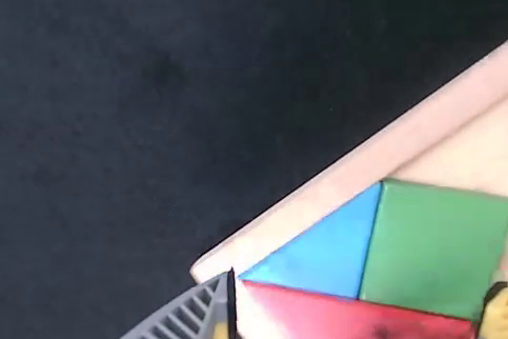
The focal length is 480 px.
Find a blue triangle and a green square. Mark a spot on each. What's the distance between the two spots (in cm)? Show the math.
Blue triangle: at (321, 258), depth ≈ 13.6 cm
Green square: at (437, 246), depth ≈ 13.0 cm
Gap across the image ≈ 3.1 cm
Depth gap = 13.6 - 13.0 = 0.6 cm
Total distance = √(gap across the image² + depth gap²) = √(3.1² + 0.6²) = 3.2 cm
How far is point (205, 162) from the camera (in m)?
0.135
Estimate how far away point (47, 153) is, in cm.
13.9
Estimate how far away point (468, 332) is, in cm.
13.5
